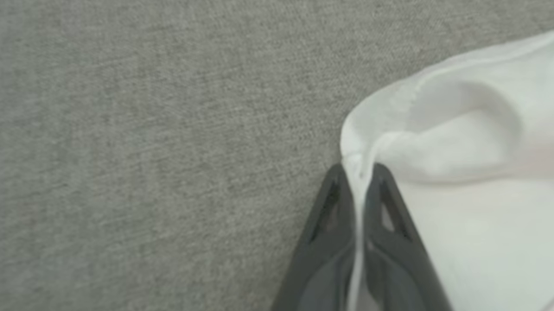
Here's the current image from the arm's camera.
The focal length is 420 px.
[request] How far is point (21,176) from me, looking through this camera?
[reply] 11.2 centimeters.
[request] How far into the scene is point (519,34), counting from the camera?
[reply] 12.9 centimeters.
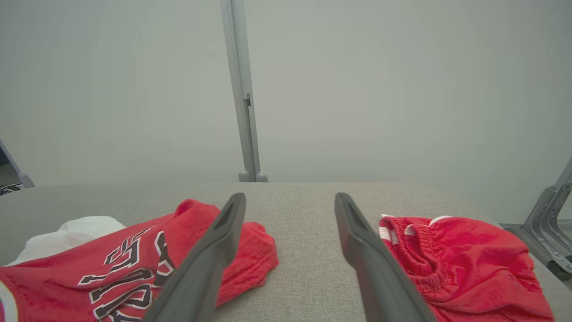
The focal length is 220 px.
[request] How far is point (333,90) from me, looking through this camera?
[reply] 62.7 centimeters.
[request] How far into the scene is point (468,36), counting from the camera?
[reply] 53.1 centimeters.
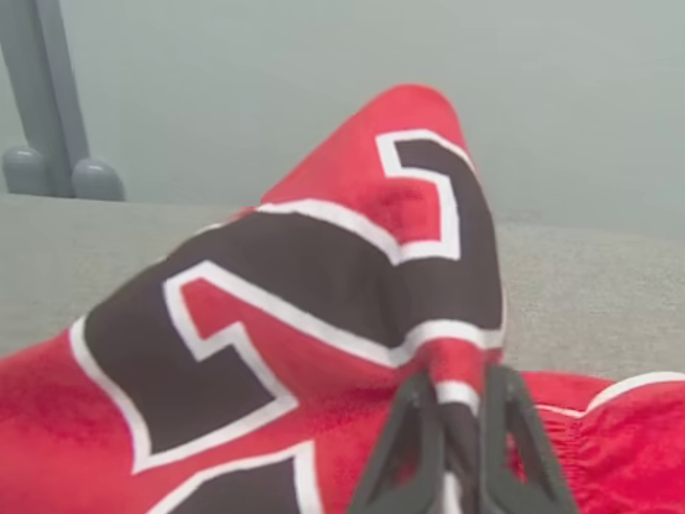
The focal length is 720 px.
[request] How far is point (524,51) from me, looking through this camera?
[reply] 60.0 centimeters.
[request] How far into the scene is point (561,380), counting from the camera?
[reply] 23.0 centimeters.
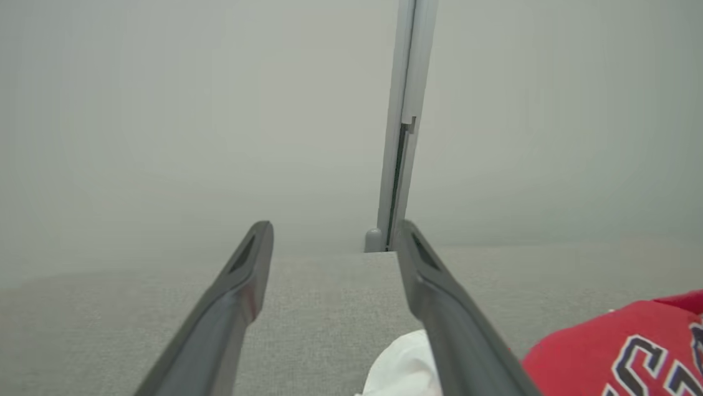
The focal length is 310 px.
[request] How far is point (516,130) from me, looking through this camera?
[reply] 67.4 centimeters.
[request] How far into the scene is point (230,129), counting from the camera?
[reply] 59.9 centimeters.
